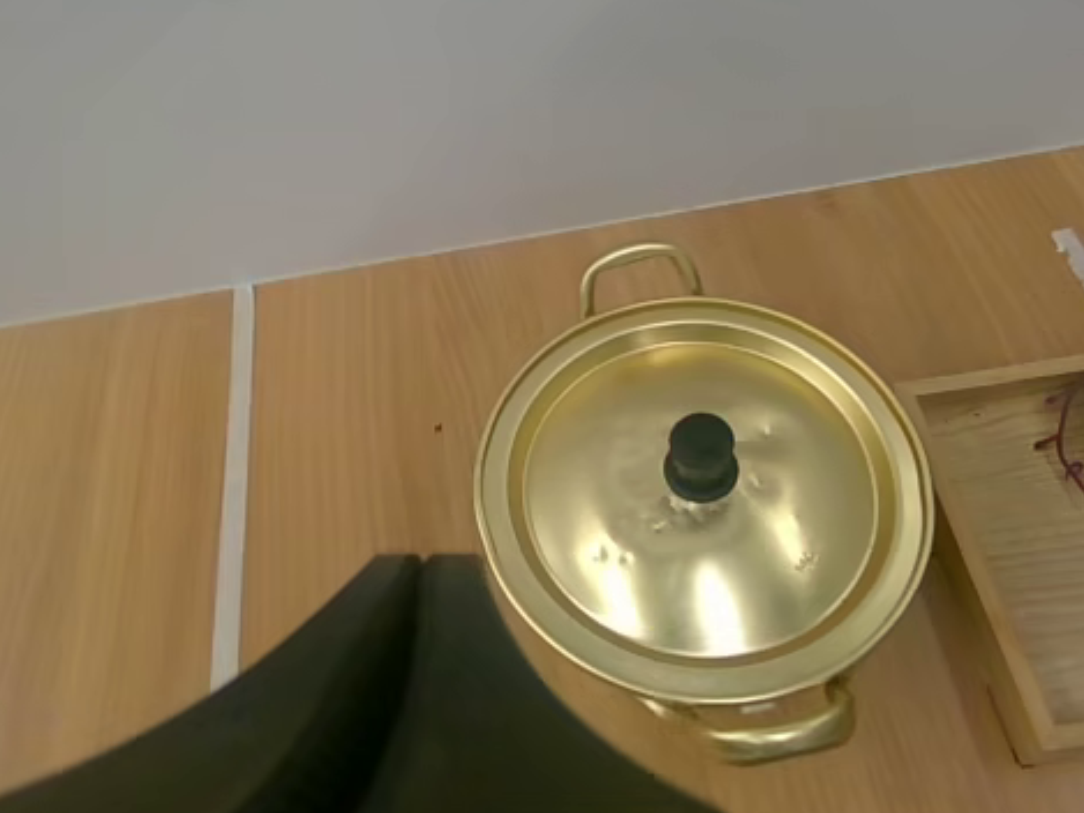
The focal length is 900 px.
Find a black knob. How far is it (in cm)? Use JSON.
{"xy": [699, 460], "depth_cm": 31.8}
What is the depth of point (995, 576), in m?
0.372
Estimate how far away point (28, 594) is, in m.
0.428
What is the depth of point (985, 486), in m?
0.395
